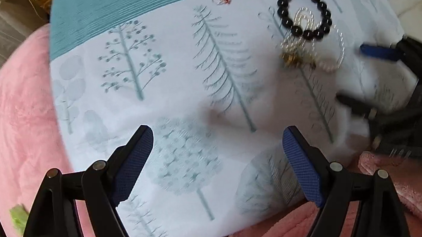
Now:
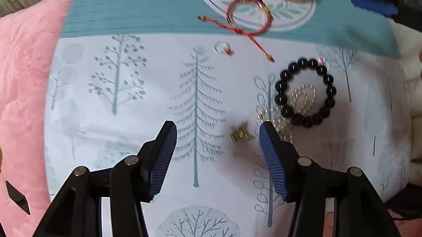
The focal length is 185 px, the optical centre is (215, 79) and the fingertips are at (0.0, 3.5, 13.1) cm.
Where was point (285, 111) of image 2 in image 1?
[295, 30]
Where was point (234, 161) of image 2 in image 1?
[276, 89]
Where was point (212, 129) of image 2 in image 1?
[244, 69]
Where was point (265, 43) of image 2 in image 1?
out of view
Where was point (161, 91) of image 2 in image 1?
[182, 55]
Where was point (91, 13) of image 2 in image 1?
[75, 23]
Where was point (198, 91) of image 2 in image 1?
[215, 41]
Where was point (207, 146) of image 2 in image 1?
[247, 85]
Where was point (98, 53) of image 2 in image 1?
[100, 52]
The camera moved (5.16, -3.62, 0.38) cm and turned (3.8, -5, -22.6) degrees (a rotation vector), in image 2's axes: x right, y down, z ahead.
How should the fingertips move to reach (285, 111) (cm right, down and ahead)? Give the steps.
Match in image 1: (295, 30)
Lens distortion: too large to triangulate
Estimated depth: about 19.1 cm
Right of the camera: about 7.7 cm
Down from the camera: about 3.6 cm
Offset = (right, down, depth) - fingertips = (7.7, 3.6, 19.1) - (0.0, 3.5, 13.1) = (7.7, 0.1, 6.0) cm
Would the fingertips close on that exact spot? no
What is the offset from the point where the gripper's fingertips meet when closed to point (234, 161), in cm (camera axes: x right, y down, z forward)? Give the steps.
Match in image 1: (276, 89)
Lens distortion: small
With the camera's turn undone = (276, 89) rotated by (-3.8, 5, 22.6) degrees = (283, 129)
Shift in x = 283 - 234 = 49 px
Pixels from centre = 283 - 215 = 68 px
Depth = (focal length * move right - pixels from centre * move ahead) / shift = (185 * 5.16 - 68 * 0.38) / 49 = (954.6 - 25.84) / 49 = 928.76 / 49 = 19.0 cm
Right of the camera: about 2.1 cm
Down from the camera: about 9.2 cm
Offset = (right, down, depth) - fingertips = (2.1, 9.2, 19.0) - (0.0, 3.5, 13.1) = (2.1, 5.7, 5.9) cm
Would the fingertips close on that exact spot? no
